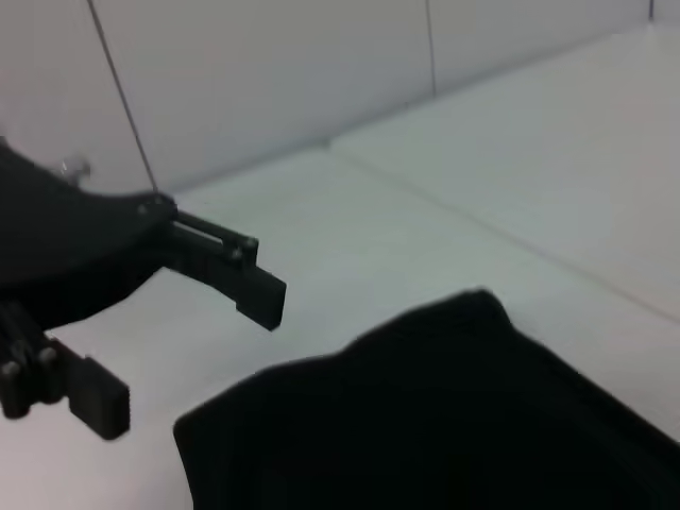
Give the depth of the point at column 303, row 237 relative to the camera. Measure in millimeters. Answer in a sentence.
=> From the lens, the point at column 303, row 237 is about 587 millimeters away.
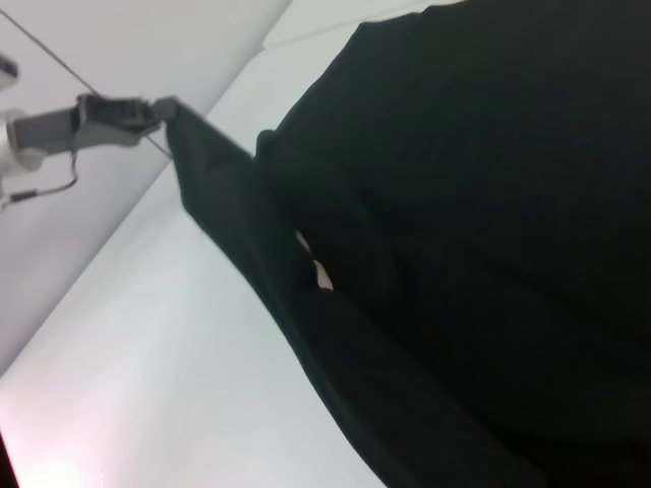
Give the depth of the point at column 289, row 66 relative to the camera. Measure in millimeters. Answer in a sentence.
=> From the lens, the point at column 289, row 66 is about 773 millimeters away.
